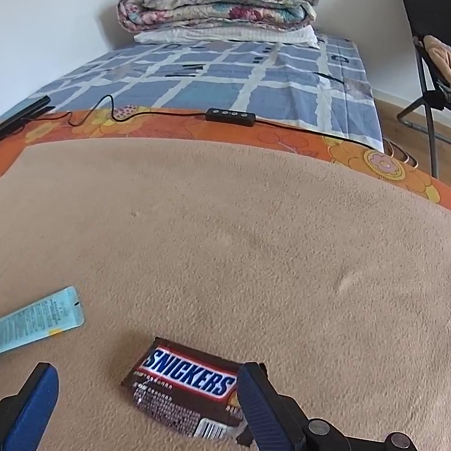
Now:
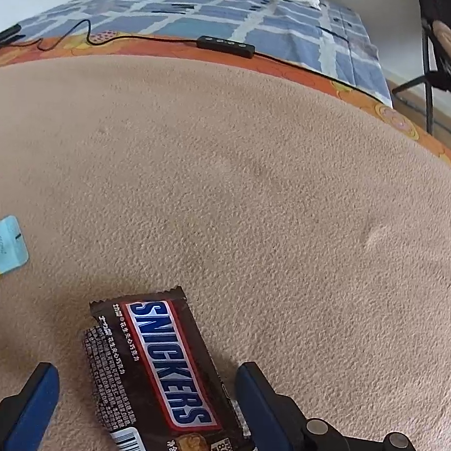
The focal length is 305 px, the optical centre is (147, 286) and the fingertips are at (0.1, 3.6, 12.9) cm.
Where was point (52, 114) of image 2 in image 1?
[92, 197]
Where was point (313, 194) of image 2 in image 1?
[296, 255]
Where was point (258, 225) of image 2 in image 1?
[251, 285]
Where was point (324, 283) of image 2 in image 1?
[301, 324]
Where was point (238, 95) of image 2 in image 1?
[238, 174]
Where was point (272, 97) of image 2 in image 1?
[266, 171]
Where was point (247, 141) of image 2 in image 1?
[245, 215]
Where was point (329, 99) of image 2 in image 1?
[315, 163]
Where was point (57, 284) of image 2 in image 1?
[108, 336]
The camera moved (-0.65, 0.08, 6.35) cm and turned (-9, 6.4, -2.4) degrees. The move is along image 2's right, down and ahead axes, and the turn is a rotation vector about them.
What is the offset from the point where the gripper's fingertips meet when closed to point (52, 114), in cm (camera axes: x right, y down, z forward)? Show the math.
Match in image 1: (92, 197)
Lens distortion: too large to triangulate
Depth by eye ≈ 21.2 cm
Right of the camera ≈ -7.8 cm
Down from the camera ≈ -14.1 cm
From the fingertips = (right, down, depth) − fingertips = (-7.8, -14.1, 21.2) − (0.1, 3.6, 12.9) = (-7.9, -17.7, 8.3) cm
Between the fingers? no
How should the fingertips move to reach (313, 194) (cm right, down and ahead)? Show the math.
Match in image 1: (296, 255)
Lens distortion: too large to triangulate
Depth by eye ≈ 15.4 cm
Right of the camera ≈ 9.7 cm
Down from the camera ≈ -5.4 cm
From the fingertips = (right, down, depth) − fingertips = (9.7, -5.4, 15.4) − (0.1, 3.6, 12.9) = (9.6, -9.0, 2.5) cm
Between the fingers? no
